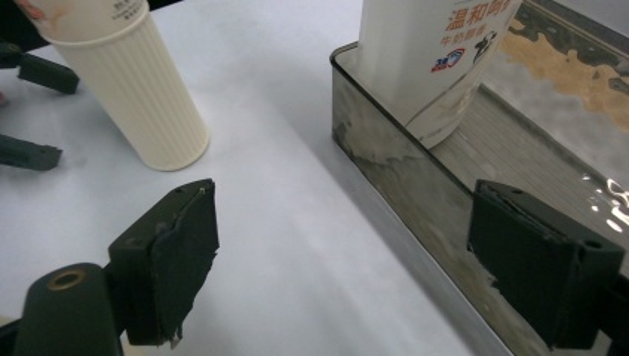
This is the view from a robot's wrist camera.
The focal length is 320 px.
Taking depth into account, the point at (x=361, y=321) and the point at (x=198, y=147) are 17 cm apart.
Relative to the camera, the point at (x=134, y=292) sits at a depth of 6 cm.
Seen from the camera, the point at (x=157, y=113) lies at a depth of 21 cm.
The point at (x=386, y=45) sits 16 cm from the camera.
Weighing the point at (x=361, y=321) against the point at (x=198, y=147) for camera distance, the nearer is the point at (x=361, y=321).
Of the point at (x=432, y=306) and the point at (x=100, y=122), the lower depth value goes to the point at (x=432, y=306).
